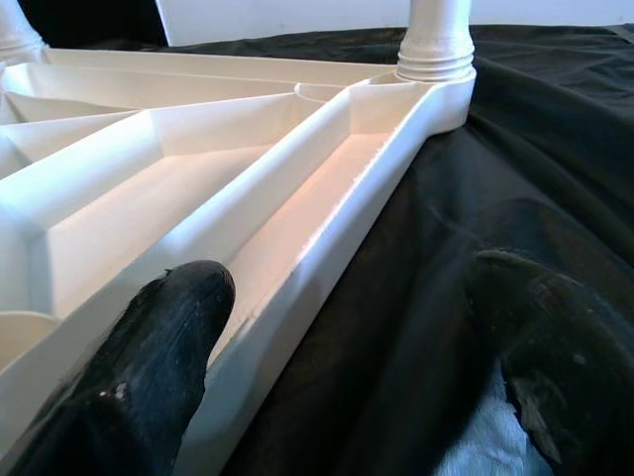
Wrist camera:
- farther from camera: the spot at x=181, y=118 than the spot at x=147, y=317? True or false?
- true
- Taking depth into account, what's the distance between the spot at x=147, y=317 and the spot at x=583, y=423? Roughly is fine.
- 74 millimeters
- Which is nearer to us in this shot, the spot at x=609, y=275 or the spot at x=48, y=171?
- the spot at x=609, y=275
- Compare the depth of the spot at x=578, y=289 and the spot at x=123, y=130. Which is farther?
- the spot at x=123, y=130
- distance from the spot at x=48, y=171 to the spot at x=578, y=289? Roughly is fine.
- 223 millimeters
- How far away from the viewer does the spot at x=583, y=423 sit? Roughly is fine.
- 65 millimeters
